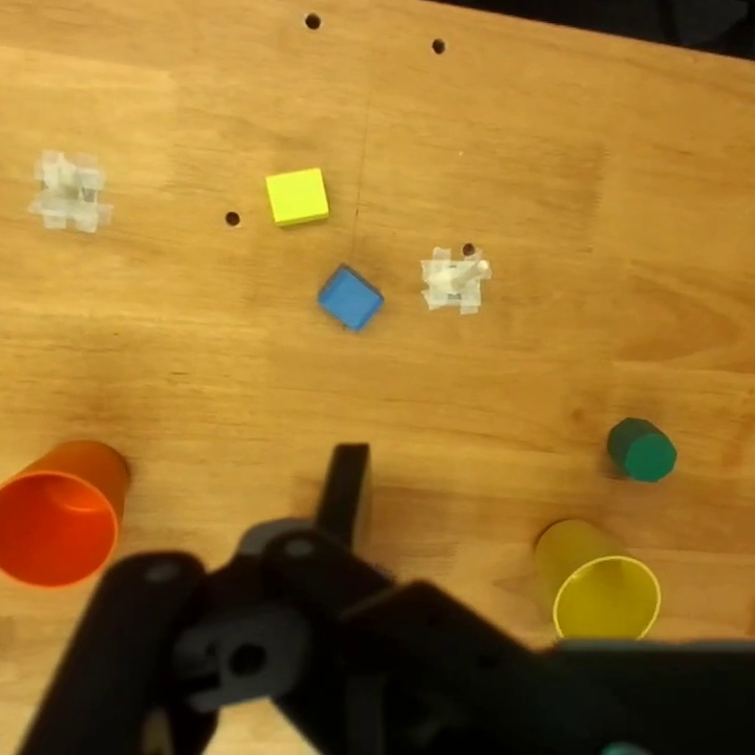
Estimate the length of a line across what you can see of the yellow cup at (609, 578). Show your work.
Physical size ≈ 8.3 cm
Endpoints: (538, 578), (655, 578)
Size in pixels = 655 - 538 = 117 px
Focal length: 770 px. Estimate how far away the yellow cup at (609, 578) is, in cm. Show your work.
Depth = focal length × physical size / size in pixels = 770 × 8.3 / 117 = 54.6 cm
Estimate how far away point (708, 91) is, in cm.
52.8
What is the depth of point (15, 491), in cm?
48.1
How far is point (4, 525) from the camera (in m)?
0.473
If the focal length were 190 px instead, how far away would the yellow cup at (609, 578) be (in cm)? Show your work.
Depth = focal length × physical size / size in pixels = 190 × 8.3 / 117 = 13.5 cm
